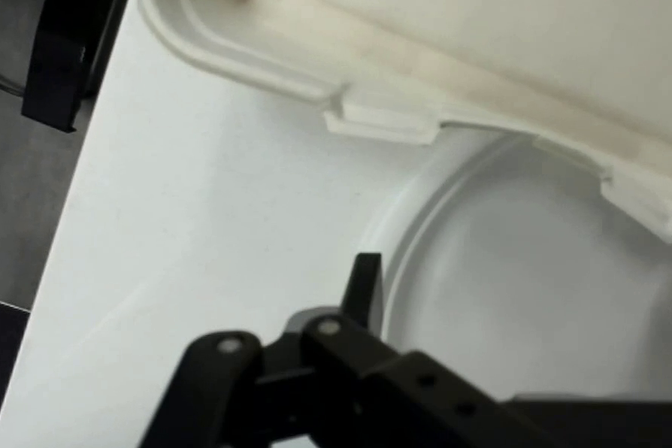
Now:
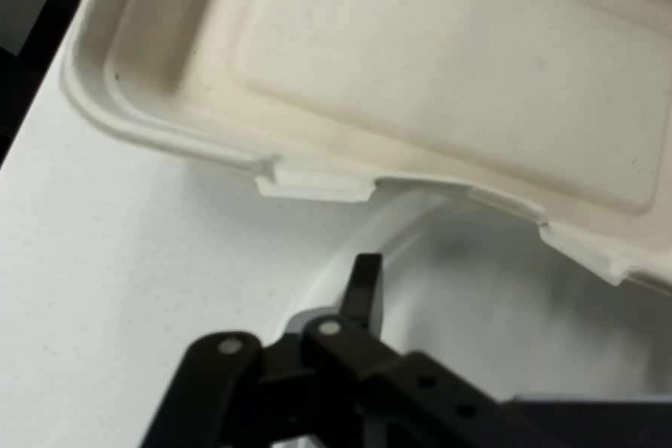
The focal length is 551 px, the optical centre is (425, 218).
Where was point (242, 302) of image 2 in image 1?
[313, 214]
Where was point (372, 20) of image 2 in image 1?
out of view
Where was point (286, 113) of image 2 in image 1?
[358, 29]
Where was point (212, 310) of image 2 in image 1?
[286, 219]
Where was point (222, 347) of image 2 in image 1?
on the gripper
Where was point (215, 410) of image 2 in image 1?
on the gripper
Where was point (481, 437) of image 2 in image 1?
on the gripper
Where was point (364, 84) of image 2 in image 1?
out of view
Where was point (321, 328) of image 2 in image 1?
on the gripper
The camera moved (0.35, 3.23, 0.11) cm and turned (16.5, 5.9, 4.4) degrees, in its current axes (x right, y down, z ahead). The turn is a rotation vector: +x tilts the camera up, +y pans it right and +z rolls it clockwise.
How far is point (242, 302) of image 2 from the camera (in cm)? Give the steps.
Same point in image 1: (313, 214)
Lens distortion: small
With the camera's turn undone = (313, 214) rotated by (-16.5, -5.9, -4.4) degrees = (252, 391)
Parallax in y = 391 − 302 = 89 px
Pixels from centre = 391 − 218 = 173 px
Depth = (focal length × move down − pixels from centre × move ahead) / parallax = (551 × 3.23 − 173 × 0.11) / 89 = (1779.73 − 19.03) / 89 = 1760.7 / 89 = 19.8 cm
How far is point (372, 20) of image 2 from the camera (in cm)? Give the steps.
Same point in image 1: out of view, so can't triangulate
Estimated depth ≈ 21.3 cm
